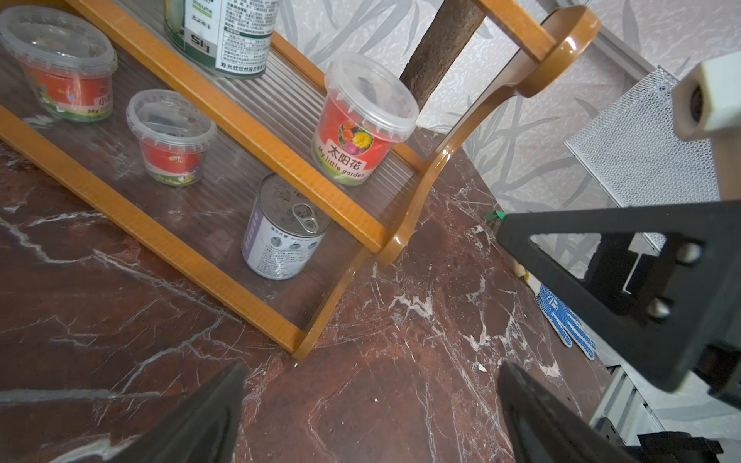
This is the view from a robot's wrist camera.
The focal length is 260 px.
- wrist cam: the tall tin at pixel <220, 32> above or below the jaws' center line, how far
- up by 121 mm
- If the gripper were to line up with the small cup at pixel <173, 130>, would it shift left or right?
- left
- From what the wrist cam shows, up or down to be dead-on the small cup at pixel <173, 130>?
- up
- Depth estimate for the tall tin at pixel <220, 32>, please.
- around 180 mm
